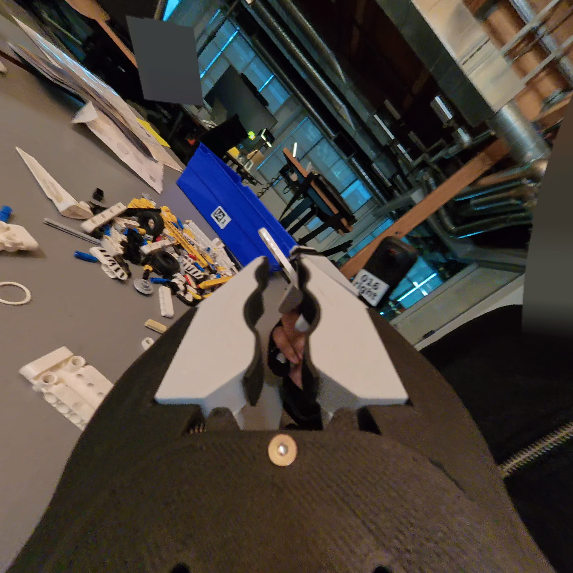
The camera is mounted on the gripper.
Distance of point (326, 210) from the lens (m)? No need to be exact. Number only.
1.8

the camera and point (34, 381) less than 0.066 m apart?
nope

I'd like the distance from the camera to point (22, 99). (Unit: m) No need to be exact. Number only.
0.3

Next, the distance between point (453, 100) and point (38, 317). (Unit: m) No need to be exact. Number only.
3.3

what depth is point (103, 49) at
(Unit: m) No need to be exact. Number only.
1.7

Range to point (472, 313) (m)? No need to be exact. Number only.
2.8

